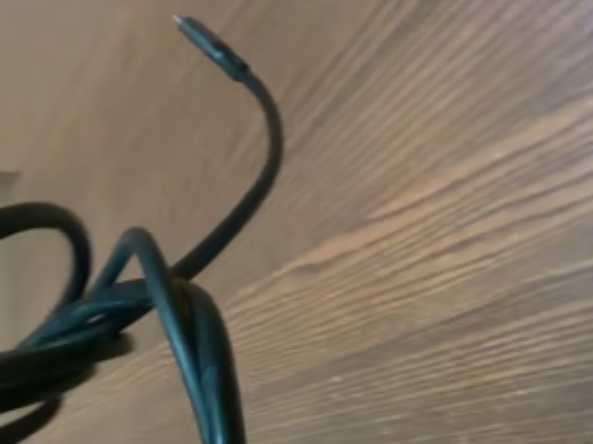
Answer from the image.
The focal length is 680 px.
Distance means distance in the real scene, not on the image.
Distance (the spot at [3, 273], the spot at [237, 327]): 65.3 centimeters
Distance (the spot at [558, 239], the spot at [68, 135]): 68.0 centimeters
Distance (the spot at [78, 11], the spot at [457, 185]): 54.1 centimeters
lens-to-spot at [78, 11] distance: 73.8 centimeters
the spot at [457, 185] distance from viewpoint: 35.4 centimeters
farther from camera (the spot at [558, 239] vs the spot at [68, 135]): the spot at [68, 135]
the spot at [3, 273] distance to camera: 101.9 centimeters
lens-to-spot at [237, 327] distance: 51.1 centimeters
